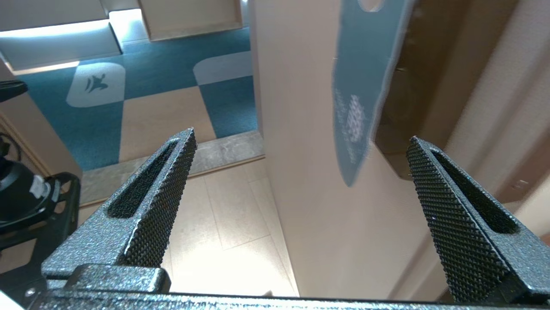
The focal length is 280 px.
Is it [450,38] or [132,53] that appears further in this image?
[132,53]

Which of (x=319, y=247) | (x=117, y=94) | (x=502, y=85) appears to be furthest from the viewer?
(x=117, y=94)

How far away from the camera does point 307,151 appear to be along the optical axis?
1.705 ft

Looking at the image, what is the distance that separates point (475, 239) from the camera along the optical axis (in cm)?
7.7

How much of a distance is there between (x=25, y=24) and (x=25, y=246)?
2.684m

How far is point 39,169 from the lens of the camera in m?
1.087

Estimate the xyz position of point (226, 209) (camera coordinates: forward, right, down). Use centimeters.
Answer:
(126.3, -22.3, 23.4)

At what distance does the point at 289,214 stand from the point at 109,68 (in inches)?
90.62

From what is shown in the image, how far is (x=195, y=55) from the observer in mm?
2493

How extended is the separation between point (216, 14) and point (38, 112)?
7.347 feet

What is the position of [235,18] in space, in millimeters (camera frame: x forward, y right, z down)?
(3039, -445, -1521)

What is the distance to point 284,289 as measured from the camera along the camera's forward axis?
0.996m

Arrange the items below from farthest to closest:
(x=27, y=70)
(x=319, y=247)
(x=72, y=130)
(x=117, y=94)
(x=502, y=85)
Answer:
1. (x=27, y=70)
2. (x=117, y=94)
3. (x=72, y=130)
4. (x=319, y=247)
5. (x=502, y=85)

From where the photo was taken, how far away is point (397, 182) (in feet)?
0.772

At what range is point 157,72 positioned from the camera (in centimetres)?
229.2

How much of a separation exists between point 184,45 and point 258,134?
1.642 m

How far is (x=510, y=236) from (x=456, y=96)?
0.109m

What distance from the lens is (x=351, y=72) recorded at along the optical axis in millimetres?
177

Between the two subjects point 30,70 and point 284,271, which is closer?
point 284,271

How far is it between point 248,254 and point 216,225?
0.657ft

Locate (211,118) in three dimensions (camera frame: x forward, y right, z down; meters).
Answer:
(1.773, -0.409, -0.249)

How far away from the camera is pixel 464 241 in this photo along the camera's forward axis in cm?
8.1

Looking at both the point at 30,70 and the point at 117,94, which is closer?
the point at 117,94
